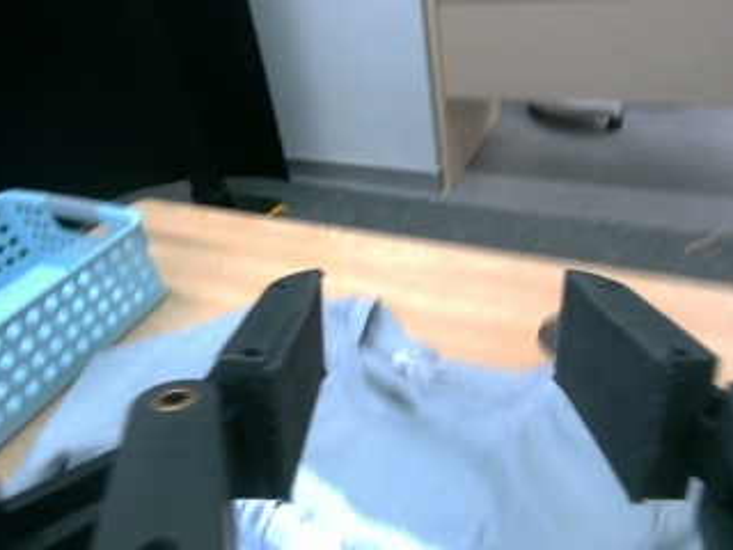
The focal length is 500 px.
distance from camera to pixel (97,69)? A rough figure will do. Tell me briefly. 4 ft.
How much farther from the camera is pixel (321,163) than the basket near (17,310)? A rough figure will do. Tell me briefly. 5 ft more distance.
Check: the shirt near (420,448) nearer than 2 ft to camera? yep
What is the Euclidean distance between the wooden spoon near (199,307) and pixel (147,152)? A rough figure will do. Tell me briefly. No wooden spoon in view, so I can't say.
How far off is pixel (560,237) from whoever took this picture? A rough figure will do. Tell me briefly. The camera is 4 ft from pixel (560,237).
